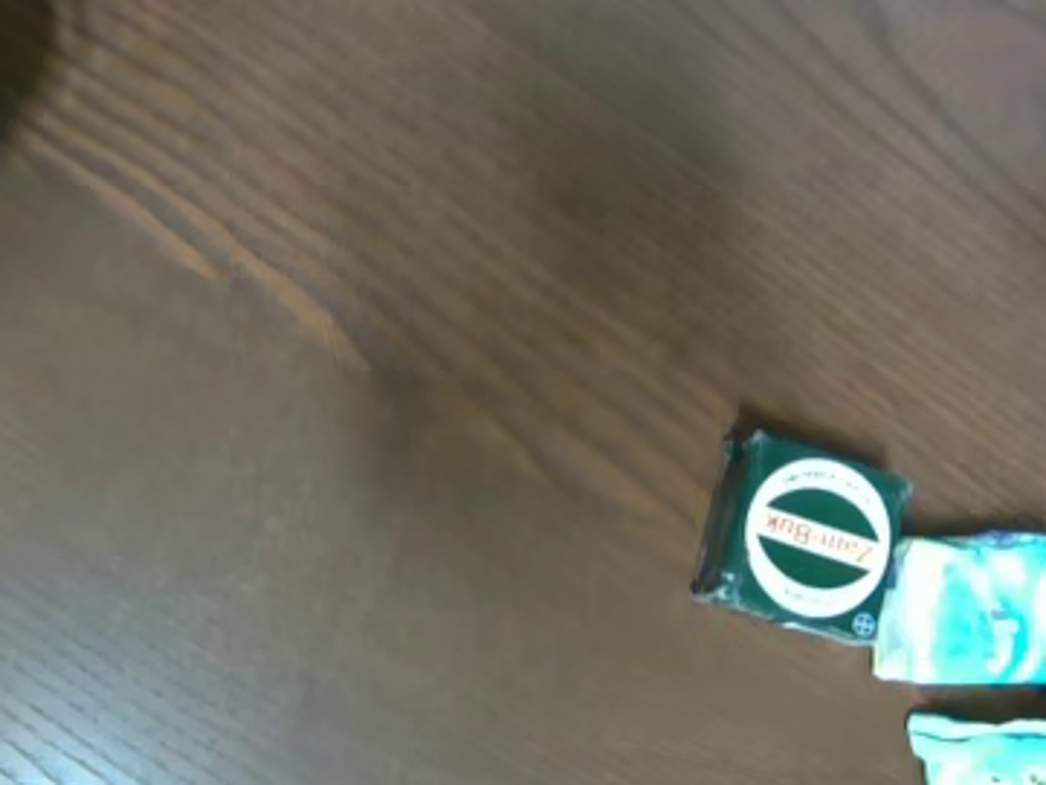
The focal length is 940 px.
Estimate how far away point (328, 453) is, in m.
0.33
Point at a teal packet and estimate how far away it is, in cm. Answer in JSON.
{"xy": [983, 621], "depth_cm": 33.2}
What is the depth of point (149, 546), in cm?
32.2
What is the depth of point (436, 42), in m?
0.35
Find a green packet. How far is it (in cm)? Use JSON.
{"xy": [804, 522], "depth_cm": 33.0}
